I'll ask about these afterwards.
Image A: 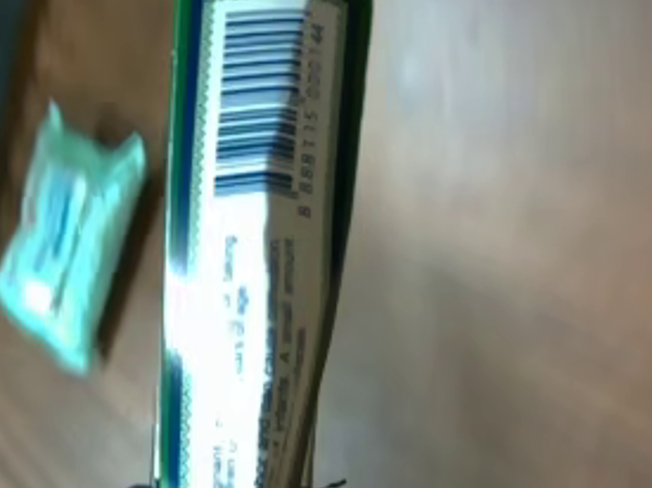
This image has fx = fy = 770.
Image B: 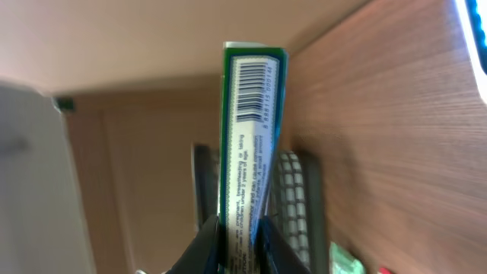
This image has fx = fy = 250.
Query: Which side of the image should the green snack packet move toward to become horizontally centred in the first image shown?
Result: right
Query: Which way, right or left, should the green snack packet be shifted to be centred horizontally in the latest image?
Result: left
